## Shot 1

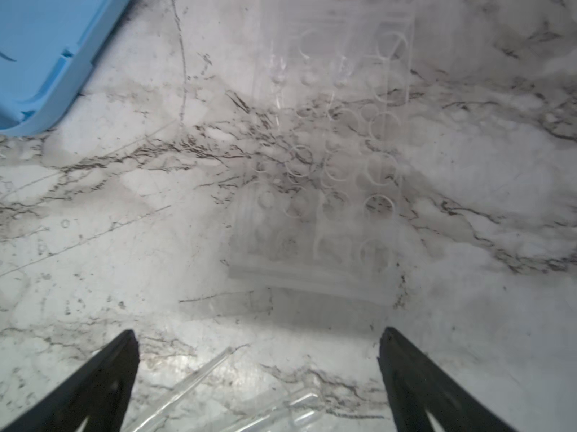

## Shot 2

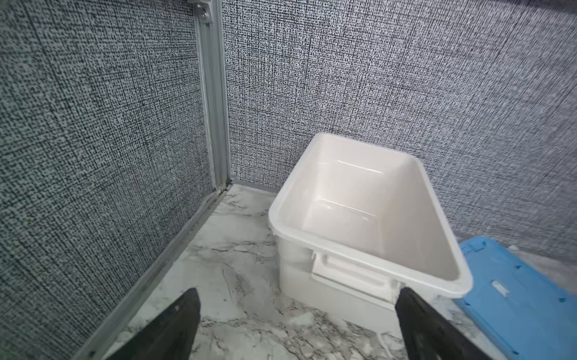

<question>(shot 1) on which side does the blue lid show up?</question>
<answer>Left.</answer>
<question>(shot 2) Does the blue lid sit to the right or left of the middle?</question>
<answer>Right.</answer>
